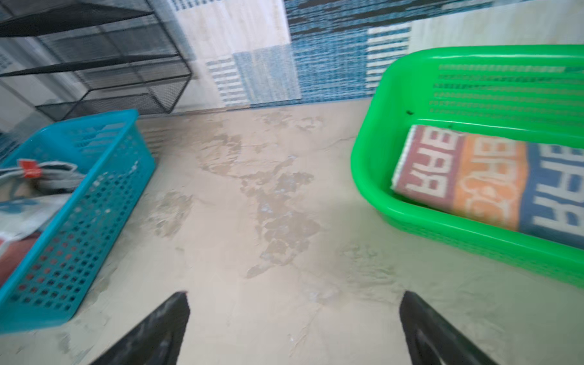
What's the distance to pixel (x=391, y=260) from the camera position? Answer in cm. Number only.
25.9

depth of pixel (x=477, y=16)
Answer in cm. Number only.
34.0

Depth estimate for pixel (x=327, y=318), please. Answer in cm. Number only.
24.1

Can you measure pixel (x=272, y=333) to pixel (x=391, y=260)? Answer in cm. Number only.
15.8

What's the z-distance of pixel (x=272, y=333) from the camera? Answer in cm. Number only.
24.6

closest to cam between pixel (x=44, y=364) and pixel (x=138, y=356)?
pixel (x=138, y=356)

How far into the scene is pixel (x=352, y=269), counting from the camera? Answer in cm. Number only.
26.4

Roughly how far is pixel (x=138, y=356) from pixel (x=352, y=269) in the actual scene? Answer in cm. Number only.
23.6

